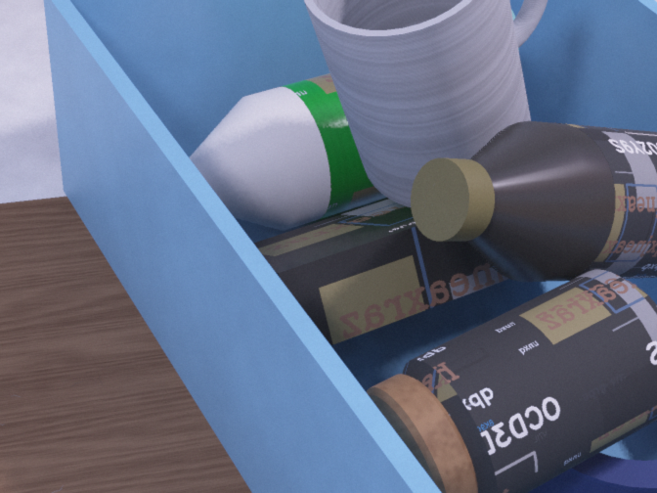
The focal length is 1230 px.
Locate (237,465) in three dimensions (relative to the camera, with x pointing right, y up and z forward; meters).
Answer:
(-0.038, -0.091, 0.516)

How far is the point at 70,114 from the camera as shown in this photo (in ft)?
1.921

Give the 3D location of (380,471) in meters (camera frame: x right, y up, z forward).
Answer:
(0.016, -0.070, 0.384)

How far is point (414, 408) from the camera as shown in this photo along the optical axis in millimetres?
415

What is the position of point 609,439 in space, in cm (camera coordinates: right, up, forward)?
(10.0, -6.9, 43.9)

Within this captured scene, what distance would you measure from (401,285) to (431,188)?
75 mm

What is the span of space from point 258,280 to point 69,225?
22.2cm

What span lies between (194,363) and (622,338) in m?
0.187

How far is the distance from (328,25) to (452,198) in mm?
81

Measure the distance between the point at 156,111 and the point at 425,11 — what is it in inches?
6.43

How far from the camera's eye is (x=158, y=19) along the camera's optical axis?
598 mm

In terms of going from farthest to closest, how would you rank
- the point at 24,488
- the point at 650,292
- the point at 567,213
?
the point at 650,292
the point at 24,488
the point at 567,213

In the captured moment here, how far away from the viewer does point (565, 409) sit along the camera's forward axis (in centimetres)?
42.2

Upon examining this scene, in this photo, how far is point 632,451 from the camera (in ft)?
1.754

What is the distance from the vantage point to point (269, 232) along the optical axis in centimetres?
62.6

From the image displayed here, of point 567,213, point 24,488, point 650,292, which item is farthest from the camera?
point 650,292

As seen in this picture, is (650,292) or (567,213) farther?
(650,292)

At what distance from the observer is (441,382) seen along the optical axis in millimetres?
421

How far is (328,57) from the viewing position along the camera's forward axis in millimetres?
484

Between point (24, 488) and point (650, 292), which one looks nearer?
point (24, 488)

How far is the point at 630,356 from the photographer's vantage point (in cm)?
43.2

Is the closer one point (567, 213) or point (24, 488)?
point (567, 213)

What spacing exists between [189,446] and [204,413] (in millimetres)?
18
